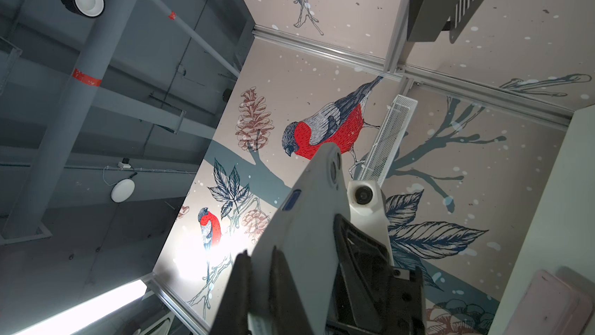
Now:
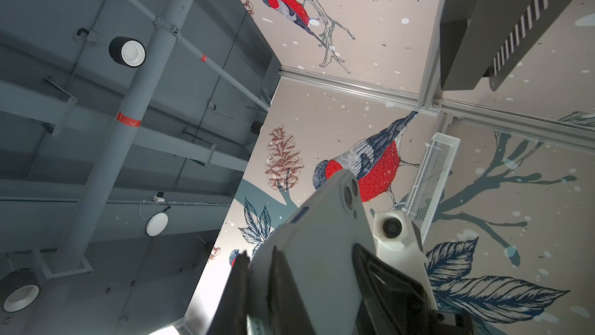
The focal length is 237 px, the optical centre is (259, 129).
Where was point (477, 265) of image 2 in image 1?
[420, 213]
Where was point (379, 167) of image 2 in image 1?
[344, 128]
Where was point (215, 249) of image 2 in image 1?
[184, 208]
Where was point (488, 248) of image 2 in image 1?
[430, 198]
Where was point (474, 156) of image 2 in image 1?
[427, 119]
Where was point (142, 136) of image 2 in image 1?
[104, 98]
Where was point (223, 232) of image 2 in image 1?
[192, 192]
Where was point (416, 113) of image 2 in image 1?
[381, 78]
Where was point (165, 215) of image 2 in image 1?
[131, 182]
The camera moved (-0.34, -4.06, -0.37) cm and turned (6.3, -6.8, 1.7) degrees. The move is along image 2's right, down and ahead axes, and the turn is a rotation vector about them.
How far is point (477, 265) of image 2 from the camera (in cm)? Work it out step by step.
In image 1: (420, 213)
Lens distortion: small, but non-square pixels can throw off triangulation
Depth by eye ≈ 60.1 cm
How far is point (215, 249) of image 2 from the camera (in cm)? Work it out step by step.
In image 1: (184, 208)
Lens distortion: small, but non-square pixels can throw off triangulation
Depth by eye ≈ 97.0 cm
